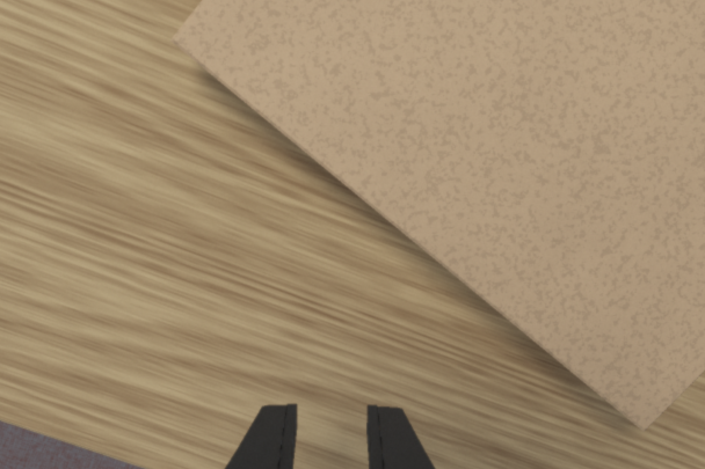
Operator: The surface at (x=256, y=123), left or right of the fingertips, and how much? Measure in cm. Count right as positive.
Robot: -2.1
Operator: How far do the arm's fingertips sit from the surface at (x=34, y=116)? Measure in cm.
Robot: 12.0
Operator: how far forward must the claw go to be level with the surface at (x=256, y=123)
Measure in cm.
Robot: 7.3
